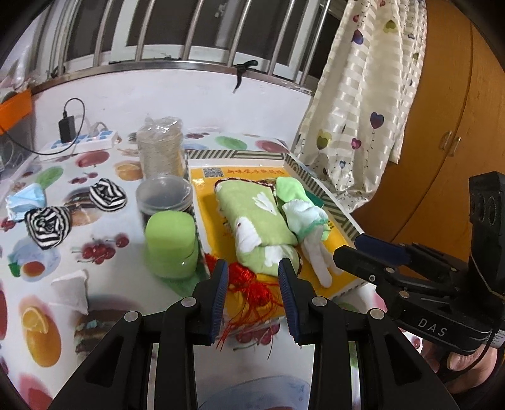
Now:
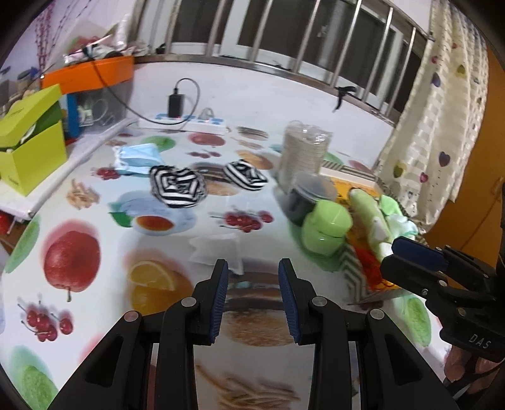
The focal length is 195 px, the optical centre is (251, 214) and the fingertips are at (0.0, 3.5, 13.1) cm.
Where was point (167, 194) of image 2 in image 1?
[40, 237]
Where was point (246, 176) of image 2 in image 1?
[106, 196]
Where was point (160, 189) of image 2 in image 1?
[35, 232]
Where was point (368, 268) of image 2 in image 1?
[243, 287]
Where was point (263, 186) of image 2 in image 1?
[122, 203]
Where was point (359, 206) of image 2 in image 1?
[224, 204]
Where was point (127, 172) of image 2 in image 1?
[17, 220]
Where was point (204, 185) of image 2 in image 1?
[64, 219]
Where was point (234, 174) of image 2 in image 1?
[94, 197]
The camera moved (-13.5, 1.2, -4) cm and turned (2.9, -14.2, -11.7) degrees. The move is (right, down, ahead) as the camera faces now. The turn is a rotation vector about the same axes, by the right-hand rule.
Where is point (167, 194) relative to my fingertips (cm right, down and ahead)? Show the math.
In image 1: (40, 237)
Lens distortion: too large to triangulate
Depth ≈ 24.7 cm
Right of the camera ≈ -11.4 cm
Down from the camera ≈ -2.7 cm
Offset = (right, down, depth) - fingertips = (-11.4, -2.7, 24.7) - (0.0, 3.5, 13.1) = (-11.4, -6.2, 11.6) cm
Is that point where the fingertips would close? no
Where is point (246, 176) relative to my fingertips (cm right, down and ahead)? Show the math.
In image 1: (106, 196)
Lens distortion: too large to triangulate
Depth ≈ 30.8 cm
Right of the camera ≈ -0.8 cm
Down from the camera ≈ -6.2 cm
Offset = (right, down, depth) - fingertips = (-0.8, -6.2, 30.8) - (0.0, 3.5, 13.1) = (-0.8, -9.7, 17.7) cm
Is that point where the fingertips would close? no
